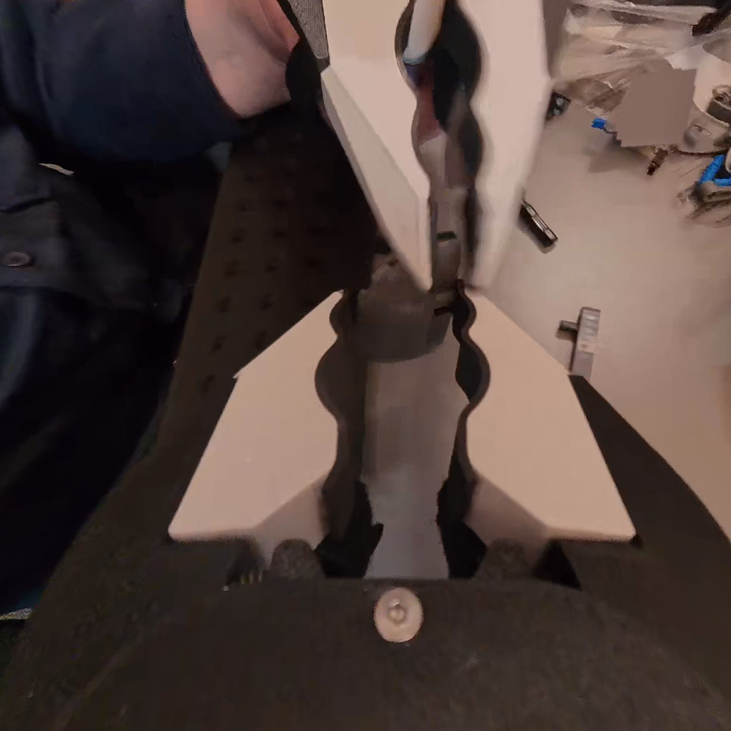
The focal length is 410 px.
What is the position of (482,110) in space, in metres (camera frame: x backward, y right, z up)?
(-0.106, 0.033, 0.072)

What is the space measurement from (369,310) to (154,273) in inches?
10.22

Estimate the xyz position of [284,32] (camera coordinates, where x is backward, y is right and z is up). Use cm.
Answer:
(-18.5, -3.8, 15.8)

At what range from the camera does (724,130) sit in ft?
0.654

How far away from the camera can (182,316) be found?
0.347 meters

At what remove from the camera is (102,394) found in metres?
0.295

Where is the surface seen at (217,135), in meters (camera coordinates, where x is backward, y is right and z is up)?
(-0.270, -0.097, 0.155)

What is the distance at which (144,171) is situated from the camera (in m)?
0.349

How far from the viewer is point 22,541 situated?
0.317 meters

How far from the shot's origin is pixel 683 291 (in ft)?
0.593

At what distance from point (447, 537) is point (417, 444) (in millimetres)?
40

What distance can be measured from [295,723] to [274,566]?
0.020 meters

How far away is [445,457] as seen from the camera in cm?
18.7

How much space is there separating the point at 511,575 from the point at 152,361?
323 millimetres

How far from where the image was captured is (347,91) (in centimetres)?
10.4

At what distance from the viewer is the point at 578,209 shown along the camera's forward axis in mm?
208
